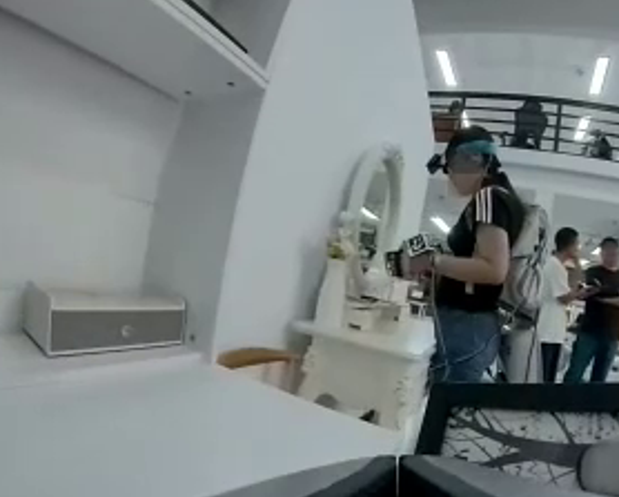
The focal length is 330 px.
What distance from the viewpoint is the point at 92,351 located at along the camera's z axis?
0.48 m

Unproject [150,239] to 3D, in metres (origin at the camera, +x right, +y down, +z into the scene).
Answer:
(-0.340, -0.024, 0.723)

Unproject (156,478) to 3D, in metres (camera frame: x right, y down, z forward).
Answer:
(-0.147, 0.197, 0.260)

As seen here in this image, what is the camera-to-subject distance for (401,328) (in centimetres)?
137.8

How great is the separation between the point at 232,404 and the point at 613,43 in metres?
5.70

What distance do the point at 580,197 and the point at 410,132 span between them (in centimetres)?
259.5

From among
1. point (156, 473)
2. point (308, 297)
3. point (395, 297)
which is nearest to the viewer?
point (156, 473)

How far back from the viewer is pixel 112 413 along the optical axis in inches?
13.93

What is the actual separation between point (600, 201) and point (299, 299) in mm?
3713

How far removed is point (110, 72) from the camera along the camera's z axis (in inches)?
23.49

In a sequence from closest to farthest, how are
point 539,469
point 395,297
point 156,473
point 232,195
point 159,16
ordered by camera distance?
point 539,469
point 156,473
point 159,16
point 232,195
point 395,297

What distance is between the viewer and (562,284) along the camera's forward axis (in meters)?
1.92

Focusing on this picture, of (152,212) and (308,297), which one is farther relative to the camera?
(308,297)

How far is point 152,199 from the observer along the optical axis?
71.9 cm

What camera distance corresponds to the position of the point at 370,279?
155.2cm

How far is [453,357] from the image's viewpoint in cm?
101.0

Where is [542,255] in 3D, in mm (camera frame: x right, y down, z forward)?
(780, 3, 966)

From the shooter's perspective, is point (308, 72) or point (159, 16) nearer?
point (159, 16)

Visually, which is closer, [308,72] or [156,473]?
[156,473]

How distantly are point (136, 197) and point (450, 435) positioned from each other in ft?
2.35

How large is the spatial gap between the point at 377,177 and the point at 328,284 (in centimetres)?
70.6

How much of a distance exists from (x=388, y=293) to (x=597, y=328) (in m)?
1.93

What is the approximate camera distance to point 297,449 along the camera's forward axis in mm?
348
